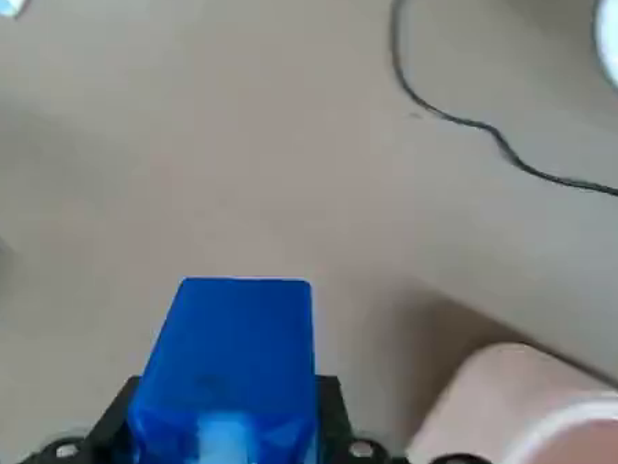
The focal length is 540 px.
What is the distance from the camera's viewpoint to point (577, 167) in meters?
0.459

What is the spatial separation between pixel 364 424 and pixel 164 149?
306mm

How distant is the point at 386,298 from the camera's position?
471 millimetres

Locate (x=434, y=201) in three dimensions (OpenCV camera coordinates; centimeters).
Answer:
(10.3, -2.5, 45.5)

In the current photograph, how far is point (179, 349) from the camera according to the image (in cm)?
14.3

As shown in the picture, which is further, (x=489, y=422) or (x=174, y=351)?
(x=489, y=422)

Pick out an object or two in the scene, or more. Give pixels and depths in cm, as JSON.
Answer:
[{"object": "blue toy", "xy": [226, 386], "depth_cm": 13.0}]

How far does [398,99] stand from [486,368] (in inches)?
8.89

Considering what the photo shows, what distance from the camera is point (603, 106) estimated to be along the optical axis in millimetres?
449

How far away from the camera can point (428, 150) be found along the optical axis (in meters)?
0.444

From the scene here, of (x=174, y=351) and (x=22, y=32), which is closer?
(x=174, y=351)

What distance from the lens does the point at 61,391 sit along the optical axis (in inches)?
18.29

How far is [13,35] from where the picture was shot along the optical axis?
0.390 meters

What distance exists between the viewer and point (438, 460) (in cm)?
10.7

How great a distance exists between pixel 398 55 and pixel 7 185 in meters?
0.332

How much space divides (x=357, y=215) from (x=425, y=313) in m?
0.109

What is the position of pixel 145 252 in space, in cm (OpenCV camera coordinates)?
(-13.8, 1.8, 44.2)

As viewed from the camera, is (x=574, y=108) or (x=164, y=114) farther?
(x=574, y=108)
